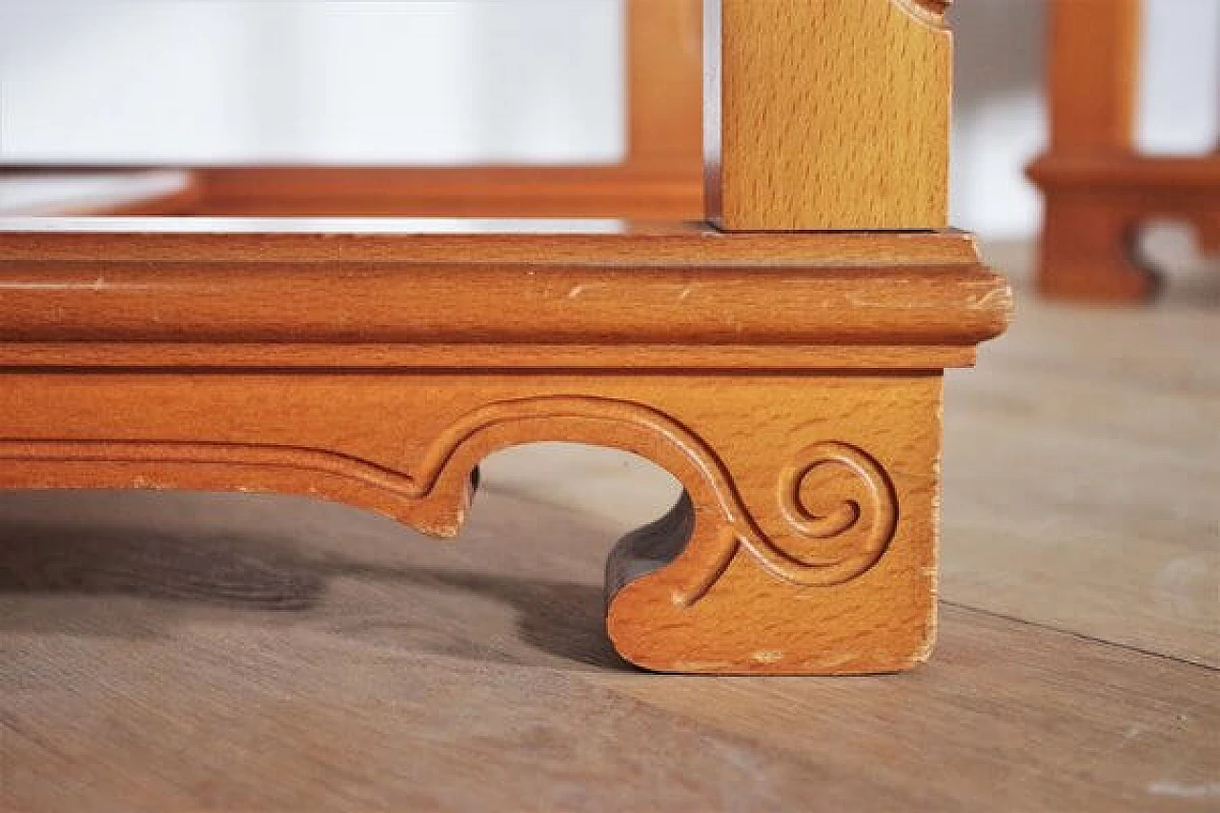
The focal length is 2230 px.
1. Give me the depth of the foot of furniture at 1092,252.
1.33m
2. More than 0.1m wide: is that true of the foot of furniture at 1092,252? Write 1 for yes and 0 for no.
0
